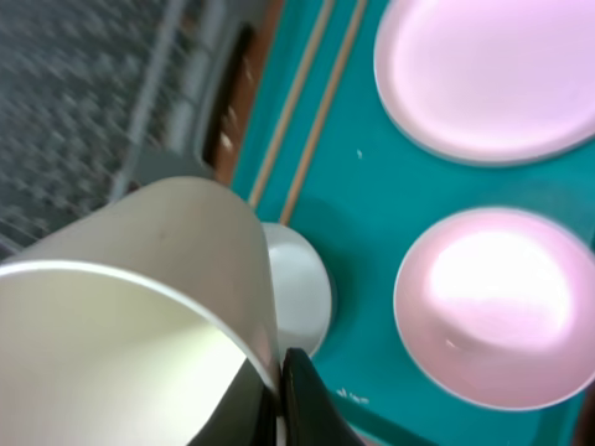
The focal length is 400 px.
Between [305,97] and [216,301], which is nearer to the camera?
[216,301]

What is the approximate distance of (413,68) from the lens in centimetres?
33.3

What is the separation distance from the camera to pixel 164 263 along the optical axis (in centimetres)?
7.1

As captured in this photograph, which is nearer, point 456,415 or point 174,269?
point 174,269

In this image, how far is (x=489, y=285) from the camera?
0.282 meters

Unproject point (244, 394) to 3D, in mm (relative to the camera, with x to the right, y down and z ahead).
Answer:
(-9, 30, 69)

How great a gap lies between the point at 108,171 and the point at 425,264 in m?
0.374

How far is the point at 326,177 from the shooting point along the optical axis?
14.28 inches

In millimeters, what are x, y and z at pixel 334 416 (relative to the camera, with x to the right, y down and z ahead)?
(6, 30, 63)

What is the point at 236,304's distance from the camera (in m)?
0.076

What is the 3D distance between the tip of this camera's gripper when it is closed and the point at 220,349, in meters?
0.048

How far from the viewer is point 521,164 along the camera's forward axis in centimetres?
29.6

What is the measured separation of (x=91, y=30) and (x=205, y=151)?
268 mm

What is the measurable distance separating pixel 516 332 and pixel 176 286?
0.883ft

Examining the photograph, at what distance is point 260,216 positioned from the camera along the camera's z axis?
0.387 meters

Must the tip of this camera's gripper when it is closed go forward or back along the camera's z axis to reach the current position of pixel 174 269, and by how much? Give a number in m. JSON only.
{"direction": "back", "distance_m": 0.024}

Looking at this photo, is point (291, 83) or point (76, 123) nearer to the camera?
point (291, 83)

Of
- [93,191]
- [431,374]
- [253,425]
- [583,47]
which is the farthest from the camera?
[93,191]

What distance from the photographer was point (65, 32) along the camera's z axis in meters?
0.533

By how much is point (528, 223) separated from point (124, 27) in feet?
1.595

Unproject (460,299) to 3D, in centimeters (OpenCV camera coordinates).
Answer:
(11.4, 5.3, 28.8)

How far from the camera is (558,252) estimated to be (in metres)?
0.250

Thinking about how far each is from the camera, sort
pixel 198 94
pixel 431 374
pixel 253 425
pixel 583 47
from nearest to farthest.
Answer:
pixel 253 425 < pixel 431 374 < pixel 583 47 < pixel 198 94

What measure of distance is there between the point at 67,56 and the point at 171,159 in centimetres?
29.9

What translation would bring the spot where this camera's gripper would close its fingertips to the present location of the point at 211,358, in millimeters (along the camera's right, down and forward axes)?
(-24, 11, 40)

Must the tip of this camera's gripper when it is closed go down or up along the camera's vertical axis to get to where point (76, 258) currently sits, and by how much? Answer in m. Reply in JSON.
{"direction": "up", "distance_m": 0.029}

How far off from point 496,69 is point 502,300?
0.170 m
